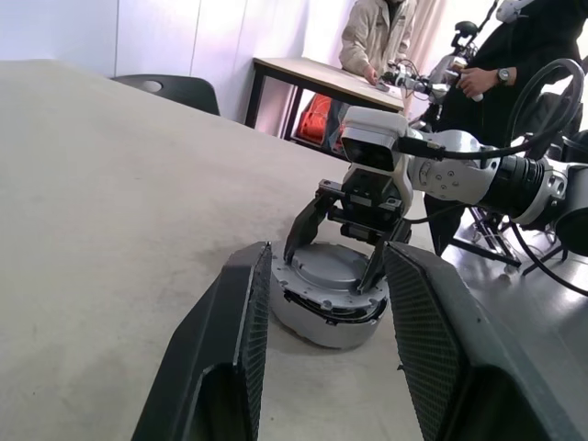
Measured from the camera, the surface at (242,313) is 3 in away.
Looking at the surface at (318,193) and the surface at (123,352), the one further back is the surface at (318,193).
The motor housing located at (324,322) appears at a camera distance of 10 in.
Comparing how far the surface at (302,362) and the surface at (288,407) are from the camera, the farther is the surface at (302,362).
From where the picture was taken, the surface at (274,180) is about 20 in away.
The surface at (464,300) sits 3 in from the camera.
